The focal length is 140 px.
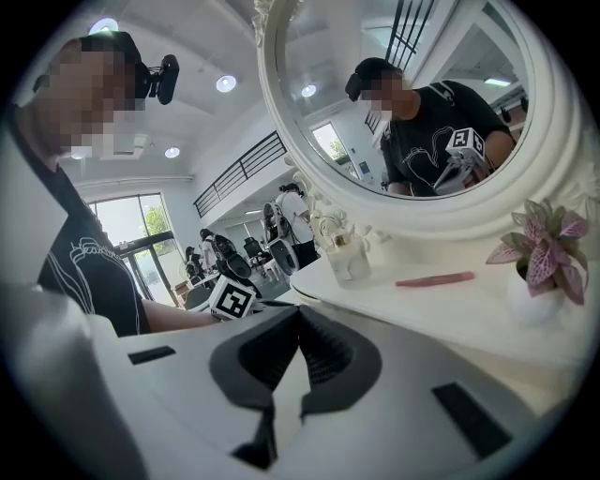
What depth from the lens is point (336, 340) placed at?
0.07 metres

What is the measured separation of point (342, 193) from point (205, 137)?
20.167ft

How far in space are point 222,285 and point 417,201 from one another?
13.75 inches

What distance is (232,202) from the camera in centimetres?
447.2

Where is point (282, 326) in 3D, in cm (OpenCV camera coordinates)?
(-1.1, 5.7, 8.2)

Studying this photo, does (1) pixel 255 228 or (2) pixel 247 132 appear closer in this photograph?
(2) pixel 247 132

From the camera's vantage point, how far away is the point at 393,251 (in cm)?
22.7

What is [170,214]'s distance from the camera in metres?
4.17

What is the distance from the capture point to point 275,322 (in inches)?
3.15

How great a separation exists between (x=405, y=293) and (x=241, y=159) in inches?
196.23

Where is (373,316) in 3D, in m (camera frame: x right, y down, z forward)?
(0.098, 0.105, 0.163)

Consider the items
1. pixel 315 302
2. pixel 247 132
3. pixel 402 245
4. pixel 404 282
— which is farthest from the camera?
pixel 247 132

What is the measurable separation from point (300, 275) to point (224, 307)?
22.5 centimetres

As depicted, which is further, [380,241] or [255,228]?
[255,228]

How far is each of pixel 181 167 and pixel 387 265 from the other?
7.31 m

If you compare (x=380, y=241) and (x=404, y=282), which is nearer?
(x=404, y=282)

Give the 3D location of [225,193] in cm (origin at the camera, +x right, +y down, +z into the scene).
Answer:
(-262.1, -155.6, 451.8)

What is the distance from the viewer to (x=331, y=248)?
0.822ft

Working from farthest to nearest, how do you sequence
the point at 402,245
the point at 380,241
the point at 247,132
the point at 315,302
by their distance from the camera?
the point at 247,132 → the point at 315,302 → the point at 380,241 → the point at 402,245

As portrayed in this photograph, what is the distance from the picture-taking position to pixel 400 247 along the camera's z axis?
8.34 inches

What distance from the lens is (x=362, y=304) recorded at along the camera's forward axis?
0.616ft

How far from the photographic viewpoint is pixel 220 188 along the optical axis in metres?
4.52

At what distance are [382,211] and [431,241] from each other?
0.09 metres
